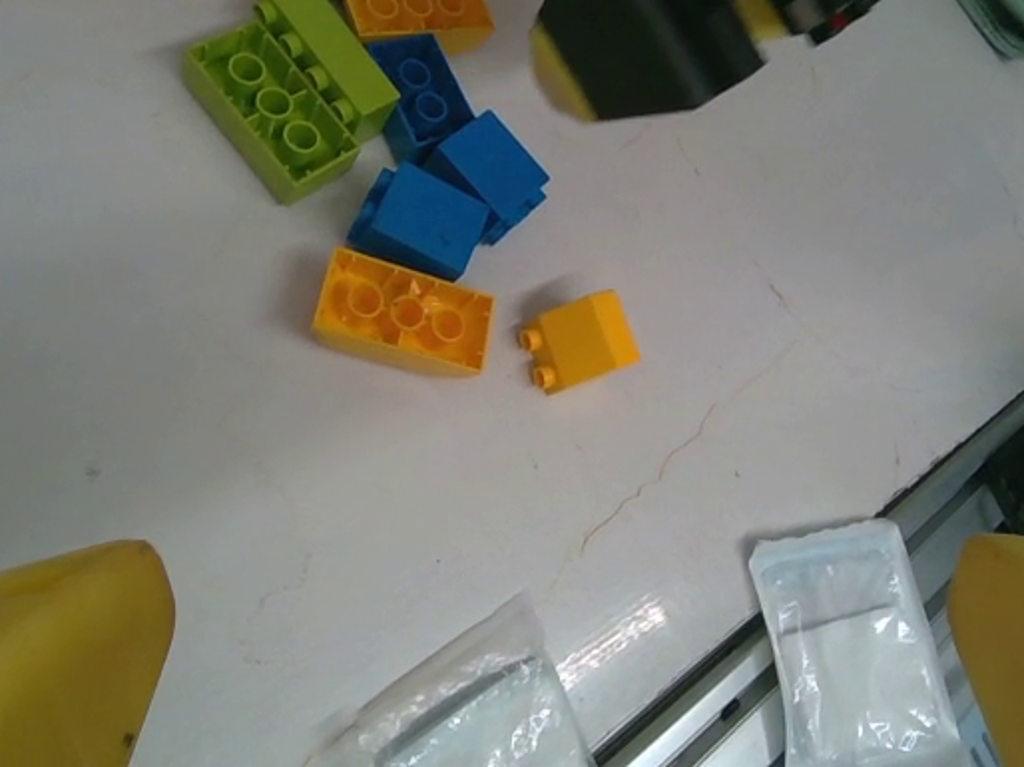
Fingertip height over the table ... 19.7 cm
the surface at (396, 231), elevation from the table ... 3.2 cm
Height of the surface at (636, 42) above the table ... 14.0 cm
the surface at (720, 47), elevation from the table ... 15.3 cm
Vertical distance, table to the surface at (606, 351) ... 3.2 cm
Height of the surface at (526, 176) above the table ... 3.2 cm
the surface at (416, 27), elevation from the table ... 2.0 cm
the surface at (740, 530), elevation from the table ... 0.0 cm
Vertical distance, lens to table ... 28.5 cm
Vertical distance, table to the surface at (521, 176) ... 3.2 cm
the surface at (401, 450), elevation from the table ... 0.0 cm
